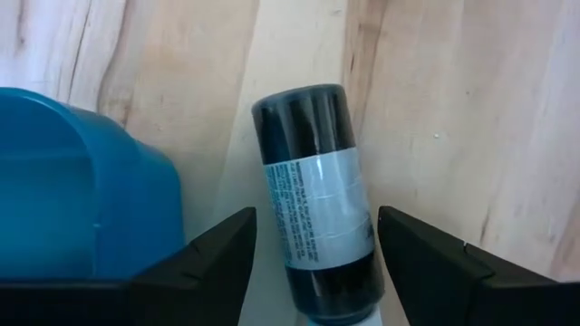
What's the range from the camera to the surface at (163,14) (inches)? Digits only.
4.5
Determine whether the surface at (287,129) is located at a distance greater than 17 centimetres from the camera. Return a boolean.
false
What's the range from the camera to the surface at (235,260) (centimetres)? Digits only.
7.8
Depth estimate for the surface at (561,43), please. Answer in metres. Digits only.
0.122
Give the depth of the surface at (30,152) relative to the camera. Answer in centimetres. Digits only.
11.1
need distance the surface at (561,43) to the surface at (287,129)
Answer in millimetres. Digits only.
126
